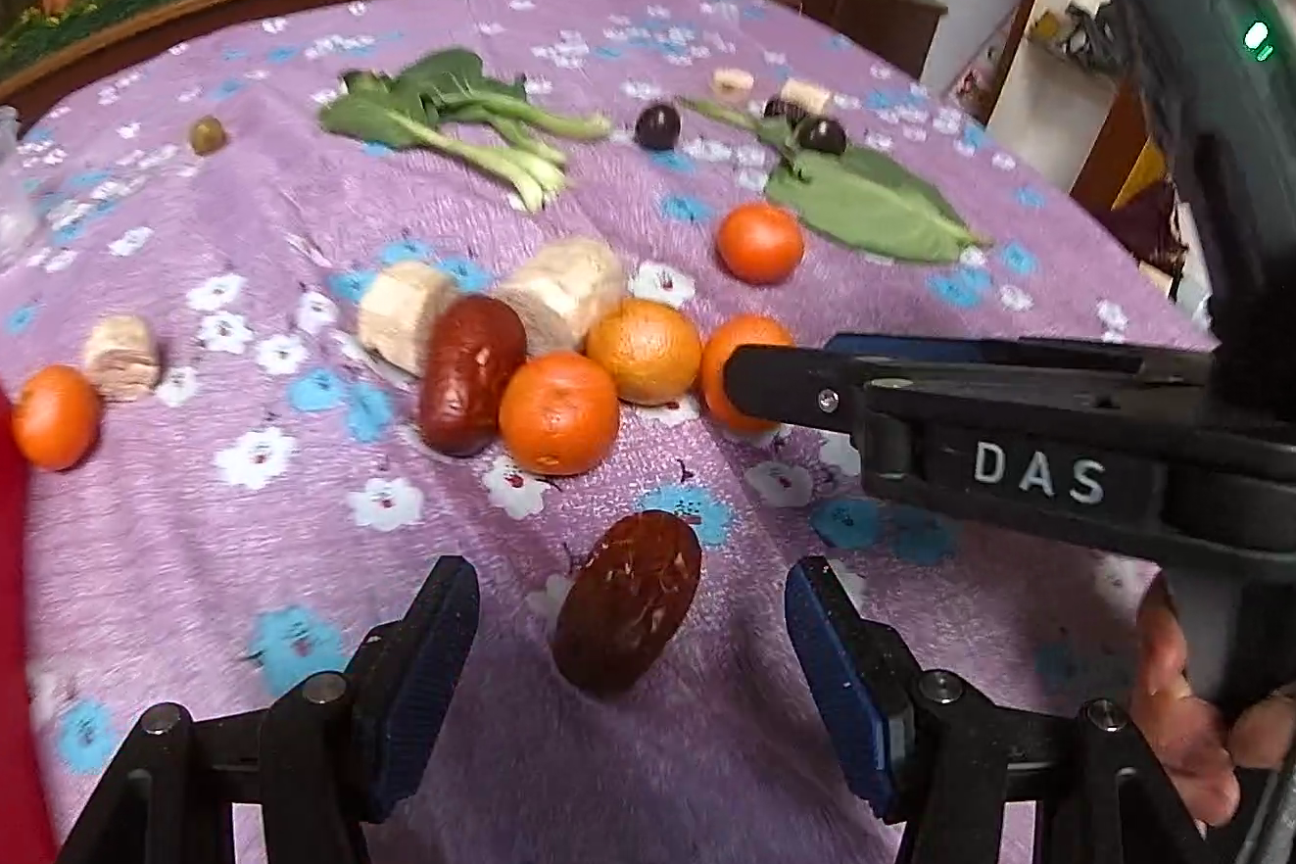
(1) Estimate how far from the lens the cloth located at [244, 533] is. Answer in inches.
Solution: 5.5 inches from the camera.
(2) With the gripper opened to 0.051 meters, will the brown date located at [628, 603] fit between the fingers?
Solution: Yes
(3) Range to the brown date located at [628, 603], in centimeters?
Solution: It's 12.2 centimeters away.
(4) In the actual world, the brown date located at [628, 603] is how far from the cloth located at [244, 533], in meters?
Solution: Around 0.108 meters, point to point.
